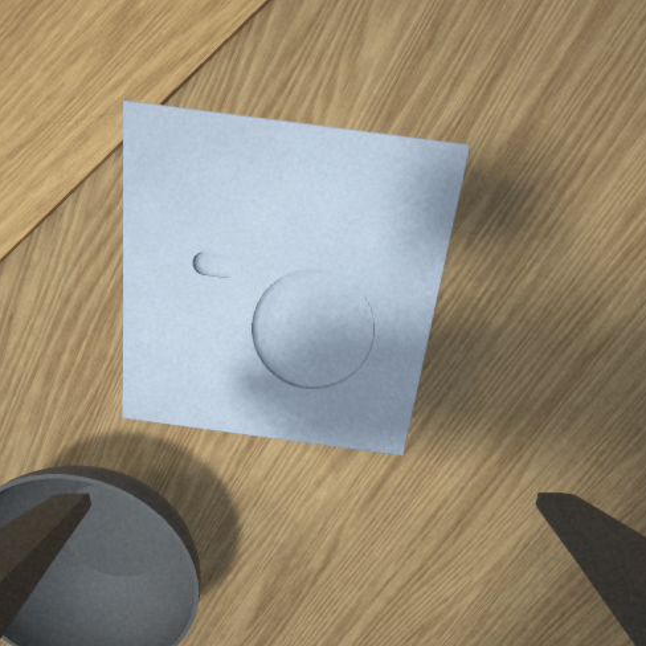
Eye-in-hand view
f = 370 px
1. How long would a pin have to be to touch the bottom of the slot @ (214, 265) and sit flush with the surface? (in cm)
0.3
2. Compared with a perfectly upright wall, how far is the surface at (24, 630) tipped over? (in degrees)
15
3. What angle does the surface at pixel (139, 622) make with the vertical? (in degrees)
39
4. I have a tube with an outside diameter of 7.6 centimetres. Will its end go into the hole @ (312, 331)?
no
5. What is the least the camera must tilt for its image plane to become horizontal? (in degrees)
11
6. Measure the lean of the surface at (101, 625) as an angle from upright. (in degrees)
38
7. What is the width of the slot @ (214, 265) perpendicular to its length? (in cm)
0.9
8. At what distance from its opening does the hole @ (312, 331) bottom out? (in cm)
0.4
